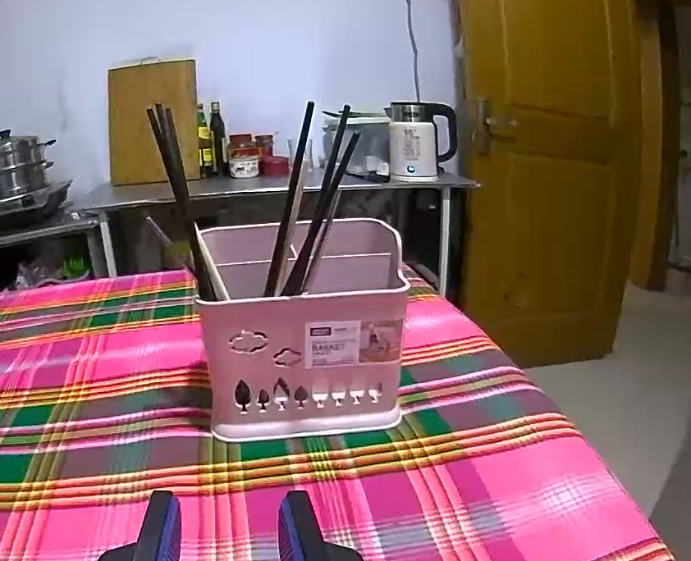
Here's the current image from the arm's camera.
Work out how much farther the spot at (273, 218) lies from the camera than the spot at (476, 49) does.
0.27 m
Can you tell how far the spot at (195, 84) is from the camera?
1.61 m
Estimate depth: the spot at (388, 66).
1.80 m
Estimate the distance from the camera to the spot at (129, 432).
0.35 m
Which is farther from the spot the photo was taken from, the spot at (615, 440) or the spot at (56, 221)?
the spot at (615, 440)
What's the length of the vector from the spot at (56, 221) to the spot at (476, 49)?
1.39 m
